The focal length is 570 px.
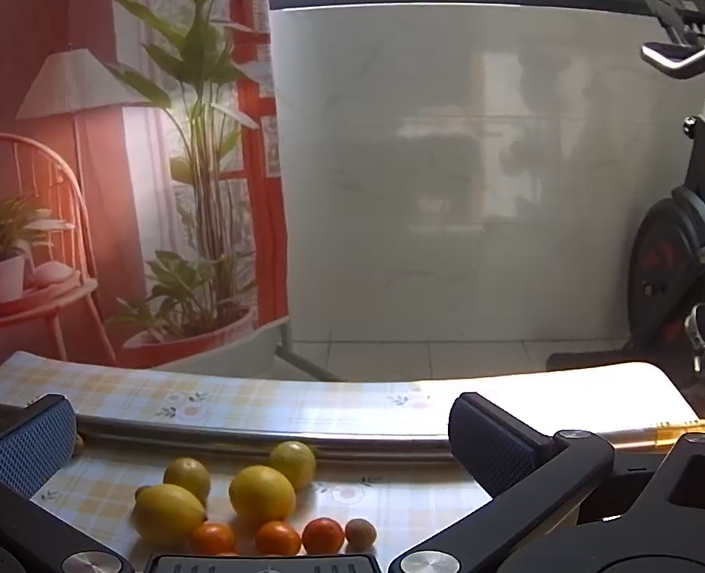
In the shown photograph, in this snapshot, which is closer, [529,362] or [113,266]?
[113,266]

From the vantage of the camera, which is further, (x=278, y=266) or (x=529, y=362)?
(x=529, y=362)

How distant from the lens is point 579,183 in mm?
1542

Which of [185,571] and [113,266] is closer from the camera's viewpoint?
[185,571]

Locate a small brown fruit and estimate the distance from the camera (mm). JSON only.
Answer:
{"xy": [360, 534], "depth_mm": 462}

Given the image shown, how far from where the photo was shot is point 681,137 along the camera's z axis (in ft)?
4.739

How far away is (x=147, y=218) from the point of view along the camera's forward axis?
3.815 feet

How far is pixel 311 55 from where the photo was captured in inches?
56.46

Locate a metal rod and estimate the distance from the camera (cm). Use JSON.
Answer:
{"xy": [212, 437], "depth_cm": 57.5}

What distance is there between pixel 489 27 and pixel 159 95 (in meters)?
0.871

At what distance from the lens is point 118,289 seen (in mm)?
1168

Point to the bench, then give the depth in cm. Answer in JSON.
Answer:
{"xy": [366, 403], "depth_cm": 68.1}

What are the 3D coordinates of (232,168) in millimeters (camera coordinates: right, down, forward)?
(-269, -269, 1271)

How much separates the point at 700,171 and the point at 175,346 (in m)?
1.290

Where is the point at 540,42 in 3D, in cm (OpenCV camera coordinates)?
(52.5, -63.8, 139.2)

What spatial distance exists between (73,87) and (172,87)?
218 mm

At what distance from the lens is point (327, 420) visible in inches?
25.51

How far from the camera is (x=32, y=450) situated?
9.7 centimetres

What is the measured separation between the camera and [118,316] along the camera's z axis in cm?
118.2

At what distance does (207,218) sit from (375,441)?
838mm
